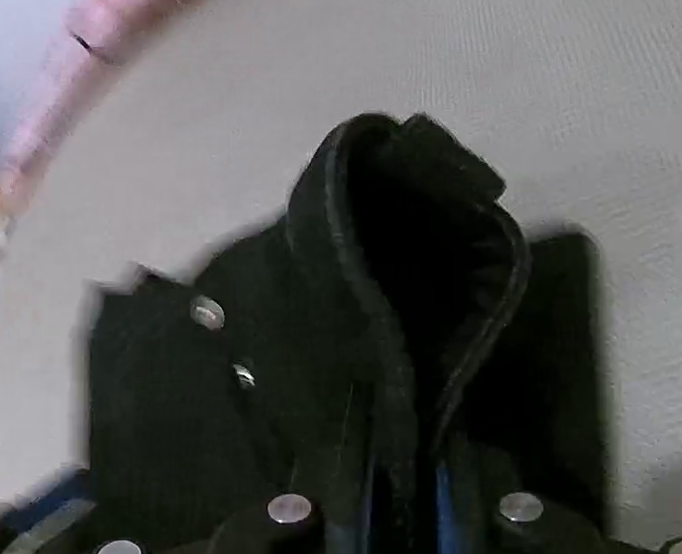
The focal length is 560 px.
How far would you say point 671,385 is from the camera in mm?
130

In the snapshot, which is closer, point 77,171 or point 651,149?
point 651,149

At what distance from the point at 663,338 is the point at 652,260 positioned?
0.02m

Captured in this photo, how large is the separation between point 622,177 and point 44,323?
20.18 inches

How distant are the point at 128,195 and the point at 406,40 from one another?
0.859ft

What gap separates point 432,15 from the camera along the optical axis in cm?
23.6

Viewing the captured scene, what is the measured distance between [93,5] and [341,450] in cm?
52.5

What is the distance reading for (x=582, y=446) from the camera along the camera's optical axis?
136 mm

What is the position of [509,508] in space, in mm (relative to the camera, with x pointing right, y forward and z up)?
(25, 78, -36)

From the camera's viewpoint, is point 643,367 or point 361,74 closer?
point 643,367

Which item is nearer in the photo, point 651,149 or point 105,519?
point 651,149

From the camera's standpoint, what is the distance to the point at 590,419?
138mm

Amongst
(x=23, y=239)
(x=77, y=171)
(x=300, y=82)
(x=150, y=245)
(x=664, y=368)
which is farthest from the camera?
(x=23, y=239)

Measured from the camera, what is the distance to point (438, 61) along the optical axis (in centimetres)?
22.4

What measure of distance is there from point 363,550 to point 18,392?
0.57m

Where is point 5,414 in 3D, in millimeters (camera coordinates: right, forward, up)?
(-388, 541, -159)

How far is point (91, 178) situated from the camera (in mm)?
490

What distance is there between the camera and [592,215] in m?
0.16

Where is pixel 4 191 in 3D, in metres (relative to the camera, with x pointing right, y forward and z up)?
(-0.536, 0.754, 0.126)

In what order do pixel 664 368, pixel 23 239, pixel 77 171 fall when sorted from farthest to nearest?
pixel 23 239 → pixel 77 171 → pixel 664 368

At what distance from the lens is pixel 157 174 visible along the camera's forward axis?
38.1 cm

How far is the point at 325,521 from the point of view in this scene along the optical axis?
0.08 meters

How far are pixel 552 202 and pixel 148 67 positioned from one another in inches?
16.68
